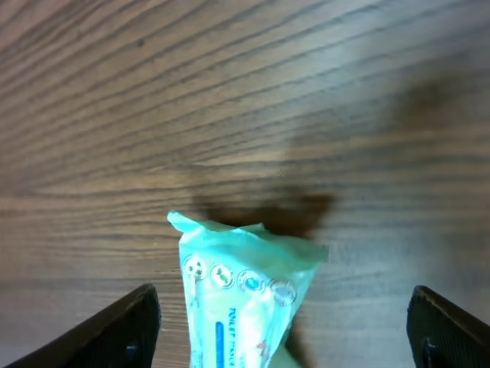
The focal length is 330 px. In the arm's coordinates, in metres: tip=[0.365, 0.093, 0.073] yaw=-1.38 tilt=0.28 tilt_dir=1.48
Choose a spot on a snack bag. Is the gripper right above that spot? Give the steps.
Snack bag: pixel (249, 267)
Spot straight below the gripper: (324, 198)
Error right in the image: about -0.026 m
Error up in the image: about -0.020 m
Image right, in the arm's axes = (cos(yaw), sin(yaw)) = (cos(-1.38), sin(-1.38)) = (0.190, -0.982)
Image up, in the arm's axes = (-sin(yaw), cos(yaw)) = (0.982, 0.190)
Move = error right * image right + error up * image up = -0.026 * (0.190, -0.982) + (-0.020) * (0.982, 0.190) = (-0.025, 0.022) m
Target = tip + move = (0.365, 0.093) + (-0.025, 0.022) = (0.340, 0.115) m
Distance to move = sqrt((-0.025)^2 + 0.022^2) = 0.033 m
Lined up (within 0.02 m)? 0.033 >= 0.02, so no
